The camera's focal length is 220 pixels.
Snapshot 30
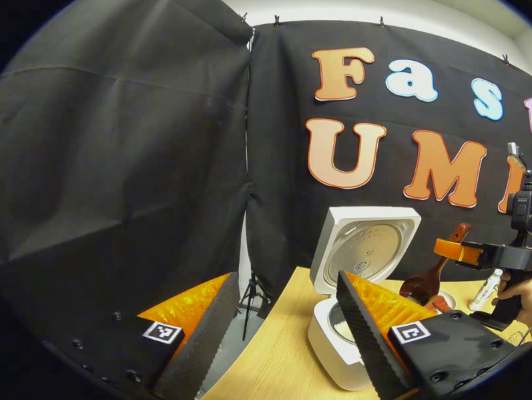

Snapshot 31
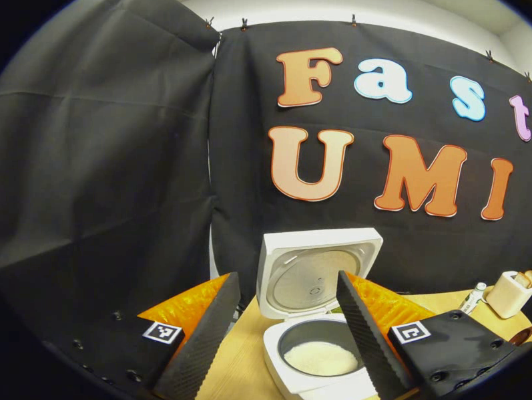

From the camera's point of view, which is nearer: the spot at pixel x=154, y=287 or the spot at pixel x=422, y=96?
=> spot at pixel x=422, y=96
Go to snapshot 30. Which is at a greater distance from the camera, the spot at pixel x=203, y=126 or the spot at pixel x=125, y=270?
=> spot at pixel x=203, y=126
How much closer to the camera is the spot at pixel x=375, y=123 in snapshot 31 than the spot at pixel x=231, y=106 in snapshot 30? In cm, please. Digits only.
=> 16.9
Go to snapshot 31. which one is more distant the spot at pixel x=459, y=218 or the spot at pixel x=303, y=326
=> spot at pixel x=459, y=218
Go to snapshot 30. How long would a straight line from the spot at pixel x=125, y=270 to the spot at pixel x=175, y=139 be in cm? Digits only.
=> 45.0
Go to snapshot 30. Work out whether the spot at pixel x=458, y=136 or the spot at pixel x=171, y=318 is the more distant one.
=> spot at pixel x=458, y=136
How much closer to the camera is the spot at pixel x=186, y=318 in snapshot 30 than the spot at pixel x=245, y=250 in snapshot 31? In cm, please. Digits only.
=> 84.2
